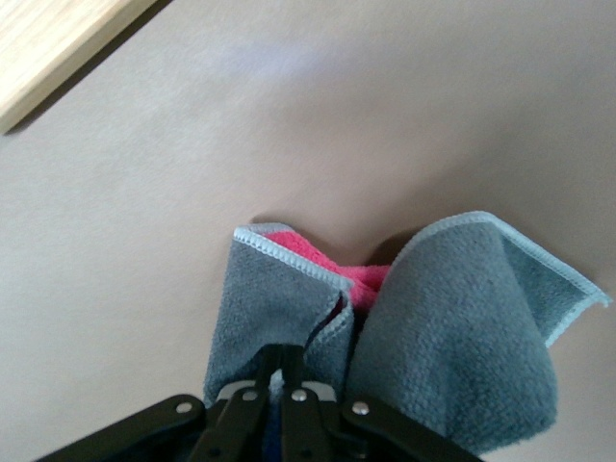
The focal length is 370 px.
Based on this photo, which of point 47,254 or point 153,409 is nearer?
point 153,409

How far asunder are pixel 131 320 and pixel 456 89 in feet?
0.632

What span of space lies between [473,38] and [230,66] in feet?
0.327

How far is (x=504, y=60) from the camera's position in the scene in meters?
0.152

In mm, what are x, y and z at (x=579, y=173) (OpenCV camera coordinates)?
(121, -27, 166)

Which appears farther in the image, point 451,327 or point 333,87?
point 333,87

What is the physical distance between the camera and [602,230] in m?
0.174

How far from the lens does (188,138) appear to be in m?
0.164

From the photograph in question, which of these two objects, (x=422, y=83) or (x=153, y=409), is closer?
(x=153, y=409)

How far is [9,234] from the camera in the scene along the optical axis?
18.0 centimetres

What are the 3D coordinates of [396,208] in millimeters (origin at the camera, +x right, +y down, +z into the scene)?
(40, -11, 173)

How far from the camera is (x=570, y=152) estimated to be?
163 mm

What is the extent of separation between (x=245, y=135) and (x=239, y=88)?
0.064ft

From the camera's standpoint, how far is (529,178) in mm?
167

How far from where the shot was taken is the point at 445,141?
0.533ft

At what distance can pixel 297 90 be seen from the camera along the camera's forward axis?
0.515 ft

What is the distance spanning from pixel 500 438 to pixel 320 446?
7.2cm

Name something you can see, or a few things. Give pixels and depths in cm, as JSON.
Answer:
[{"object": "cloth", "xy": [452, 327], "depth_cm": 13.1}]
